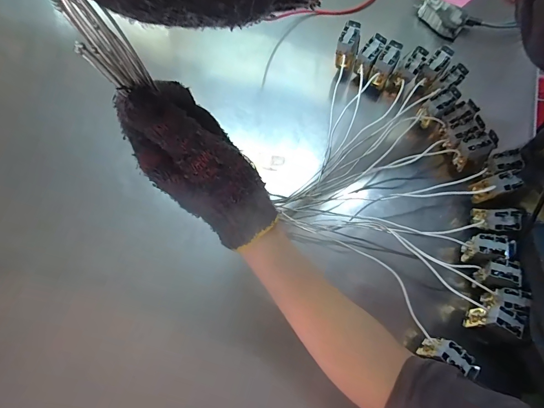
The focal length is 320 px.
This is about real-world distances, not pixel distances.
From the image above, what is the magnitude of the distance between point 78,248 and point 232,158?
0.35 meters

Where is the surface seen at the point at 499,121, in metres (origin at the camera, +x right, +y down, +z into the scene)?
(0.331, -0.119, 0.456)

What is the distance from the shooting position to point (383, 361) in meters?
0.31

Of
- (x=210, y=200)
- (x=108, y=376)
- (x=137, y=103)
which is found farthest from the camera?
(x=108, y=376)

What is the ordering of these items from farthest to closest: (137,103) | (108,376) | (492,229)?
(108,376)
(492,229)
(137,103)

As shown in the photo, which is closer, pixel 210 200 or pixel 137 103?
pixel 137 103

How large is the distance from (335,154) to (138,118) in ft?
0.95

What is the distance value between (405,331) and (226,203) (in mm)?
320

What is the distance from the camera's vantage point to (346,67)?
0.47 meters

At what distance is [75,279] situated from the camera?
1.459 ft

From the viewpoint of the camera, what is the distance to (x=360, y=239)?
41.4 cm

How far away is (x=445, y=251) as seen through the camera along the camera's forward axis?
418 mm

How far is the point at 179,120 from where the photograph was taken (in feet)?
0.69

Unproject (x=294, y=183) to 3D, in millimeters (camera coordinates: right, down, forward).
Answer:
(82, -71, 1128)

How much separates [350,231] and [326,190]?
0.06 meters

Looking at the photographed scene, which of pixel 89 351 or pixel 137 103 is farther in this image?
pixel 89 351

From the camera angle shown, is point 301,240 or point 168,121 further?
point 301,240

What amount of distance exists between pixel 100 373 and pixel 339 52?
0.51 metres

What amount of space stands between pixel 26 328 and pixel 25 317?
0.02 meters

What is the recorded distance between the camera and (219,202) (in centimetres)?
23.5

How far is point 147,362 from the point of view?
0.42m

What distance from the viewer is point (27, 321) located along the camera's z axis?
412 millimetres

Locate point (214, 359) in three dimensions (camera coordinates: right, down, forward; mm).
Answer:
(-76, 209, 435)
